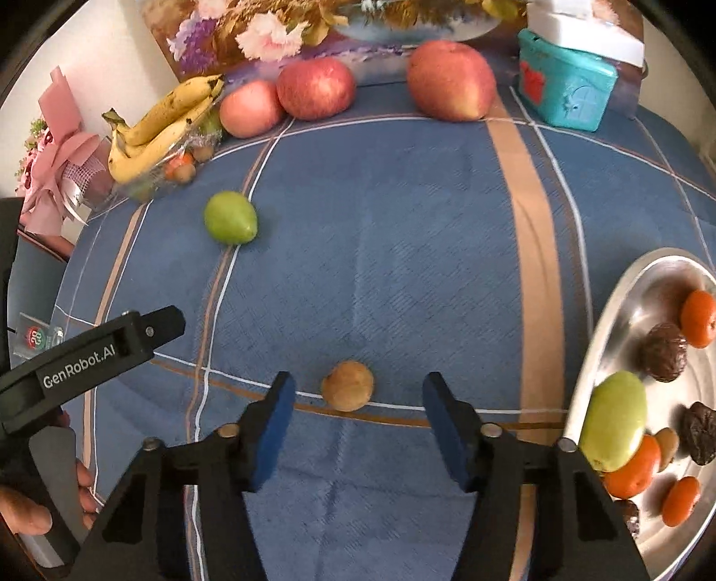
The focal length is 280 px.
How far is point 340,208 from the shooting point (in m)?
0.174

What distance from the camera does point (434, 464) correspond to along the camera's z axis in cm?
11.6

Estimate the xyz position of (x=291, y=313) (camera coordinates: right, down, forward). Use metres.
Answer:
(-0.039, 0.004, 0.161)

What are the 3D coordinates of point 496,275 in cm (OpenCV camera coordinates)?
(7.5, -1.7, 13.4)

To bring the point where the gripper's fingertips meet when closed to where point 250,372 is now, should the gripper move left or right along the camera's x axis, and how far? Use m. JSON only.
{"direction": "left", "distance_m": 0.067}

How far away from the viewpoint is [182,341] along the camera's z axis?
0.180 metres

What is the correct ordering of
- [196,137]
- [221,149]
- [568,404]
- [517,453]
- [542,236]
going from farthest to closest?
[221,149] > [196,137] > [542,236] > [568,404] > [517,453]

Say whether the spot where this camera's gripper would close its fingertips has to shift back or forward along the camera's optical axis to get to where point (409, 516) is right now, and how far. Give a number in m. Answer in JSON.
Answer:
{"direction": "back", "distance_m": 0.020}

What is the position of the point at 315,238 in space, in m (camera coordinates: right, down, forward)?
(-0.027, -0.044, 0.172)

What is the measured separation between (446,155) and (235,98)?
22.3 cm

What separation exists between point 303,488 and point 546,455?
12.3 centimetres

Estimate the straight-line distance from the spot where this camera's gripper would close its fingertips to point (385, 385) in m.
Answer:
0.014

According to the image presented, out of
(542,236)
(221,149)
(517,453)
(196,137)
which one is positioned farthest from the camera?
(221,149)

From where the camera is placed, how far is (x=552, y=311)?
0.121 metres

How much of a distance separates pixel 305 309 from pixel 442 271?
8.1 centimetres

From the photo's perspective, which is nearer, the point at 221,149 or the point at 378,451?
the point at 378,451

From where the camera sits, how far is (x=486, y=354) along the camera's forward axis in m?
0.126

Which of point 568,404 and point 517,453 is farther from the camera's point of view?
point 568,404

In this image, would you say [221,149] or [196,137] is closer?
[196,137]

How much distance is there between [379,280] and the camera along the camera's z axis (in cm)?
15.2

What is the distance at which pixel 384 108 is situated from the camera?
20.8 centimetres

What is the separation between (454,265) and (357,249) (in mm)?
57

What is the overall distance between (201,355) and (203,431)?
0.179 feet

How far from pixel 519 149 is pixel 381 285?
151 millimetres

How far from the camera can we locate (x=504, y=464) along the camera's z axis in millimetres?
58

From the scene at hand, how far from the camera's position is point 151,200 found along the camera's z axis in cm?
27.3

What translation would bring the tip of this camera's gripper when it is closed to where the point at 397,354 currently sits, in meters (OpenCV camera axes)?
(0.019, -0.012, 0.008)
